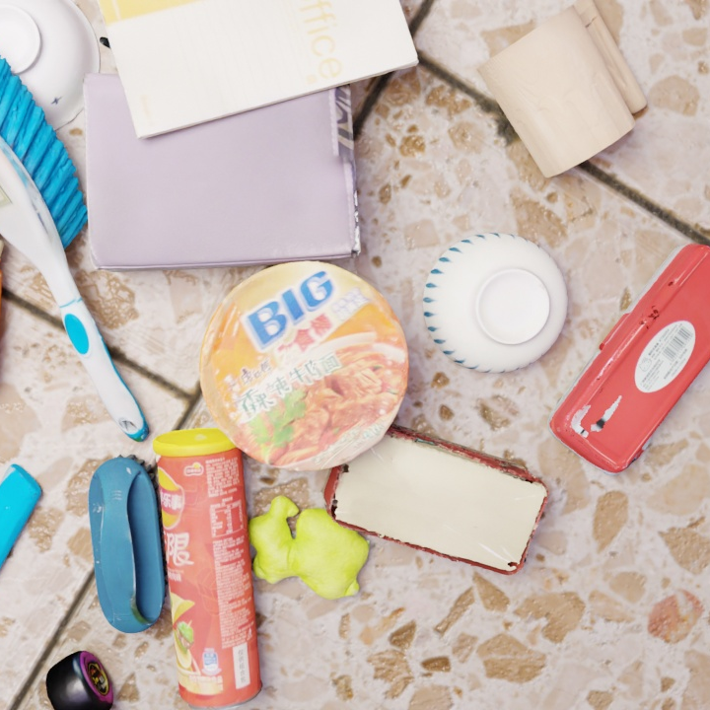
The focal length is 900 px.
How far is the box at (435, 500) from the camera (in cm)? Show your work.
Opposite edges: (332, 470), (533, 534)
True size ≈ 17.1 cm
Size in pixels = √((533 − 332)² + (534 − 470)²) = 211 px
Depth = focal length × true size / size in pixels = 900 × 17.1 / 211 = 72.9 cm
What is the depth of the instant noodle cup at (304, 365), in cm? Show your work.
Opposite edges: (200, 365), (408, 365)
True size ≈ 16.0 cm
Size in pixels = 408 − 200 = 208 px
Depth = focal length × true size / size in pixels = 900 × 16.0 / 208 = 69.2 cm
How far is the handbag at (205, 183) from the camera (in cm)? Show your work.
Opposite edges: (85, 171), (356, 171)
True size ≈ 20.4 cm
Size in pixels = 356 − 85 = 271 px
Depth = focal length × true size / size in pixels = 900 × 20.4 / 271 = 67.7 cm
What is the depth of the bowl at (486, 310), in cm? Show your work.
Opposite edges: (422, 302), (568, 302)
True size ≈ 11.7 cm
Size in pixels = 568 − 422 = 146 px
Depth = focal length × true size / size in pixels = 900 × 11.7 / 146 = 72.1 cm
